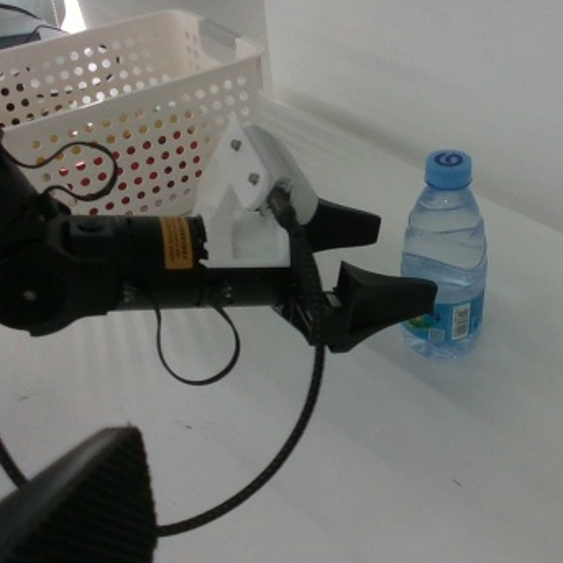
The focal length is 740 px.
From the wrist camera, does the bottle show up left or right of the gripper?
right
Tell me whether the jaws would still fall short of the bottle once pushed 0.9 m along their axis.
Nope
